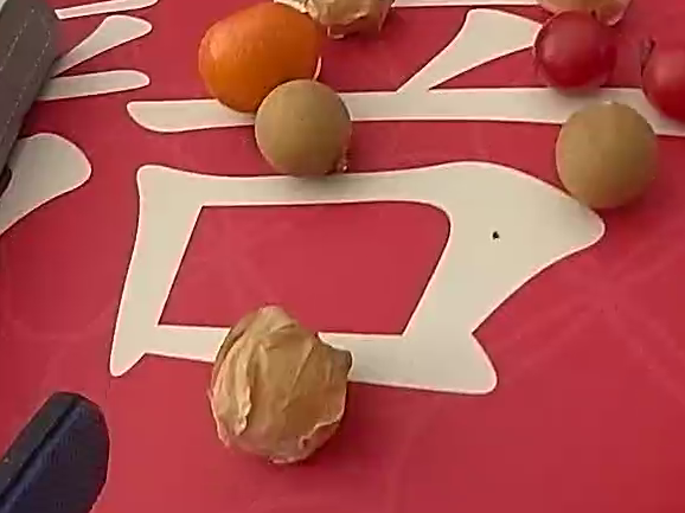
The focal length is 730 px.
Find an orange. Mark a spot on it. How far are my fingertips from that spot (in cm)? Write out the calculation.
Where the fingertips would meet: pixel (410, 383), depth: about 13.1 cm
Orange: pixel (267, 44), depth: about 19.8 cm
Ahead = object depth - fingertip depth = 19.8 - 13.1 = 6.7 cm
Right of the fingertips: about -4.0 cm
Down from the fingertips: about -7.6 cm
Straight-line distance = sqrt(ahead^2 + right^2 + down^2) = sqrt(6.7^2 + (-4.0)^2 + (-7.6)^2) = 10.9 cm
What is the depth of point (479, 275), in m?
0.171
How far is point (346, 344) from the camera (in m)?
0.165
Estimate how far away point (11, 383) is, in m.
0.170
